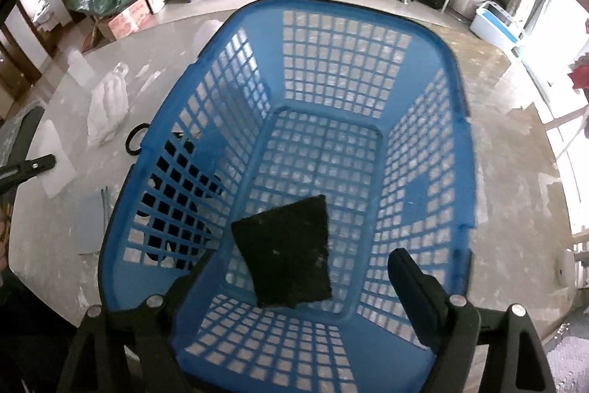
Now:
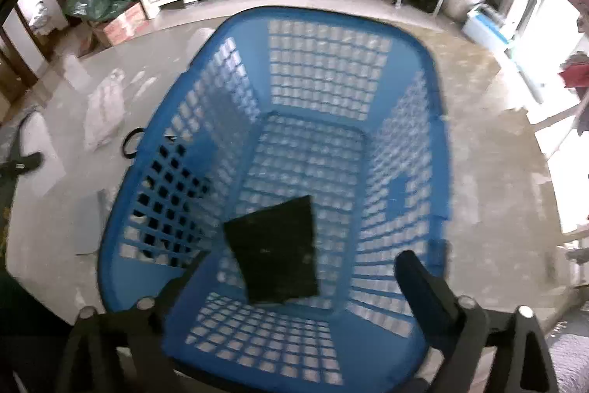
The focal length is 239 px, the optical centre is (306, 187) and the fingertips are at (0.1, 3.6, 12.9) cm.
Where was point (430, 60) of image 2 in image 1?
[452, 58]
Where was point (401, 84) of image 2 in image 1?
[420, 82]
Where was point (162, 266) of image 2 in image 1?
[167, 269]
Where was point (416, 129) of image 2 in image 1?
[436, 129]
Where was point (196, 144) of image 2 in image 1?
[205, 140]
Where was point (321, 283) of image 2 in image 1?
[333, 286]
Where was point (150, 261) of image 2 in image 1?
[154, 264]
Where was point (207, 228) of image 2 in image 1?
[215, 228]
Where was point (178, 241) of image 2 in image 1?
[185, 242]
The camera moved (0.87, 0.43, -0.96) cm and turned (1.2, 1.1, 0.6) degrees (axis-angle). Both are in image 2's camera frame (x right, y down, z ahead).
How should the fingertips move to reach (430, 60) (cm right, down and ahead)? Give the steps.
In image 1: (452, 58)
Lens distortion: too large to triangulate
Estimated depth ≈ 15.3 cm
Right of the camera ≈ 10.0 cm
Down from the camera ≈ -10.2 cm
From the fingertips = (right, down, depth) − fingertips = (10.0, -10.2, 15.3) − (0.1, 3.6, 12.9) = (9.9, -13.8, 2.4) cm
Between the fingers? no
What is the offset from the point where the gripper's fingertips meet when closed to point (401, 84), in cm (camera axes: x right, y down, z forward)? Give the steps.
In image 1: (420, 82)
Lens distortion: too large to triangulate
Estimated depth ≈ 18.4 cm
Right of the camera ≈ 8.4 cm
Down from the camera ≈ -9.0 cm
From the fingertips = (right, down, depth) − fingertips = (8.4, -9.0, 18.4) − (0.1, 3.6, 12.9) = (8.3, -12.6, 5.5) cm
Between the fingers? no
